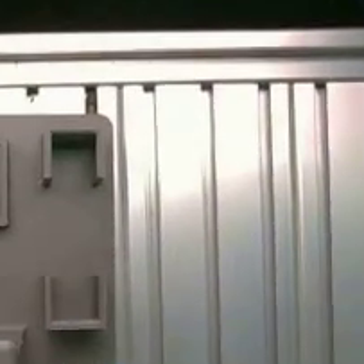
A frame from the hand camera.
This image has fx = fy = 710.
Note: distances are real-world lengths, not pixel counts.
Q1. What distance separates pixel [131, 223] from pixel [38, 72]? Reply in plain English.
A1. Measured point to point, pixel [131, 223] and pixel [38, 72] are 4.8 inches apart.

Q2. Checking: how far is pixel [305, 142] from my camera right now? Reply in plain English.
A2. From where the picture was taken, pixel [305, 142] is about 20.3 inches away.

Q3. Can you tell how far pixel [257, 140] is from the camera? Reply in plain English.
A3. The camera sees pixel [257, 140] at a depth of 20.0 inches.

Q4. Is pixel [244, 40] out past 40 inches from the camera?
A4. nope

